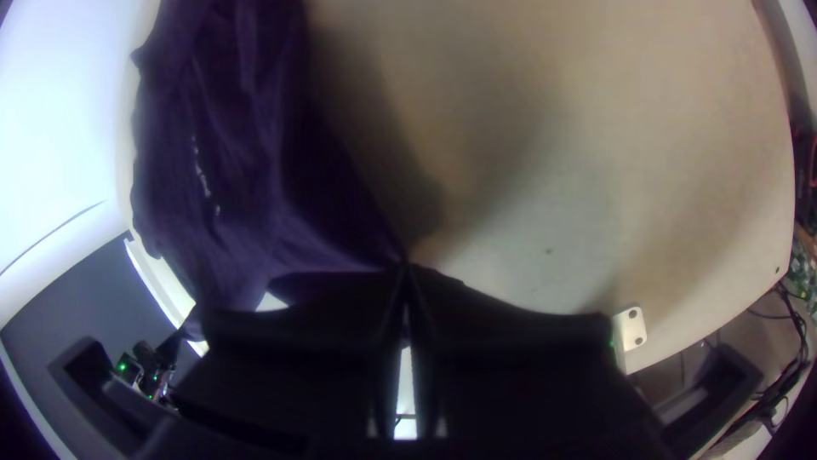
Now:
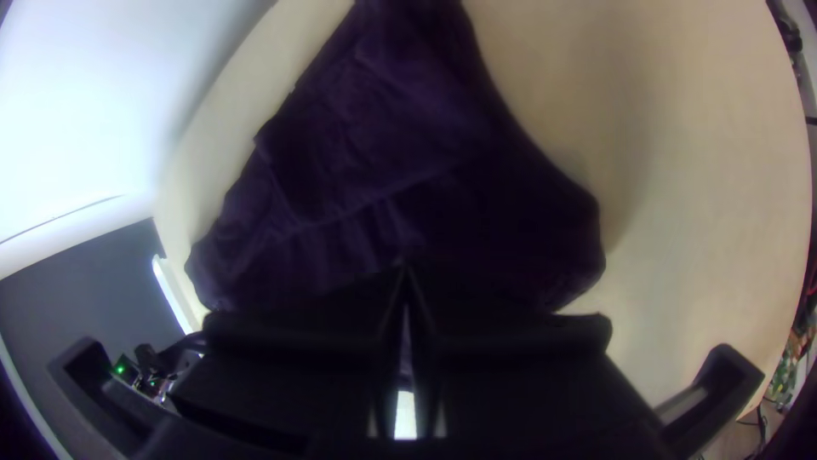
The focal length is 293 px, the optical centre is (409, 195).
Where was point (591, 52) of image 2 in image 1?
out of view
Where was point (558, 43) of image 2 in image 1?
out of view
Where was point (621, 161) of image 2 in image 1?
out of view
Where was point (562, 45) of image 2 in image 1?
out of view
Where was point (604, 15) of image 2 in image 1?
out of view
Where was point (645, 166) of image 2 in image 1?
out of view
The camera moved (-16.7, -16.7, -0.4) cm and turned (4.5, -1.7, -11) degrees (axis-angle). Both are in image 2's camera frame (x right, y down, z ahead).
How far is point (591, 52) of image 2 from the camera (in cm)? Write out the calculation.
Match in image 1: out of view, so can't triangulate
Depth ≈ 14.6 cm
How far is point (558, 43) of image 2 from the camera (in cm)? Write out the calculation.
Match in image 1: out of view, so can't triangulate
Depth ≈ 15.4 cm
